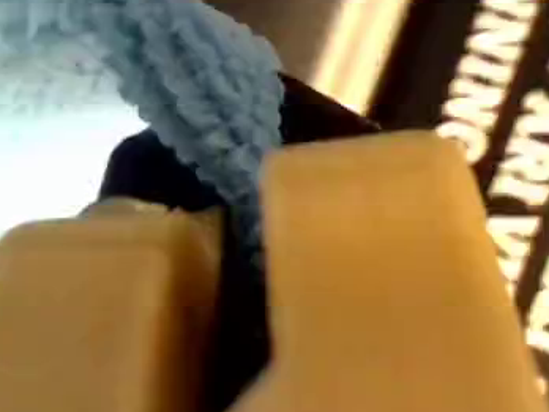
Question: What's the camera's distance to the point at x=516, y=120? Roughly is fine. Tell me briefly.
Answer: Roughly 47 cm from the viewpoint.

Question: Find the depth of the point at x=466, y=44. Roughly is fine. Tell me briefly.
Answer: Around 48 cm.

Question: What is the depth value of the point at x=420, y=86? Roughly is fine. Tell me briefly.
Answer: Approximately 48 cm.

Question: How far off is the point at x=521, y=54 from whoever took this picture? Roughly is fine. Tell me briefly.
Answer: Maybe 47 cm.

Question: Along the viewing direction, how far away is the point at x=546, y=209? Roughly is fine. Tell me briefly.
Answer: About 46 cm from the camera.

